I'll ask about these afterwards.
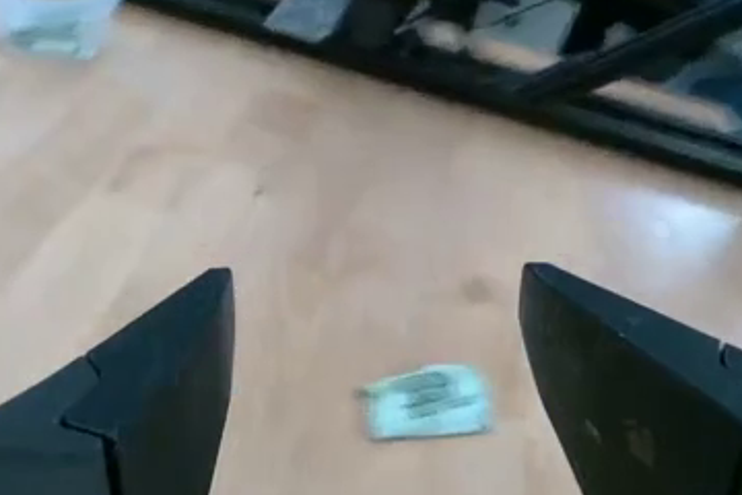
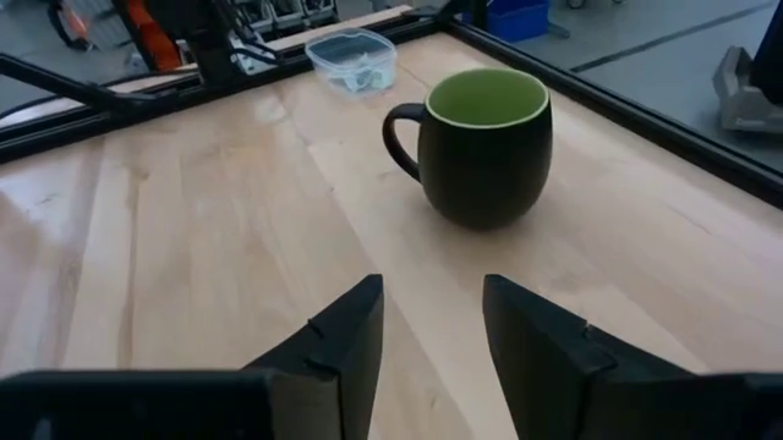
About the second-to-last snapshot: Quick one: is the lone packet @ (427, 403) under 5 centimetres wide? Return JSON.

{"answer": true}

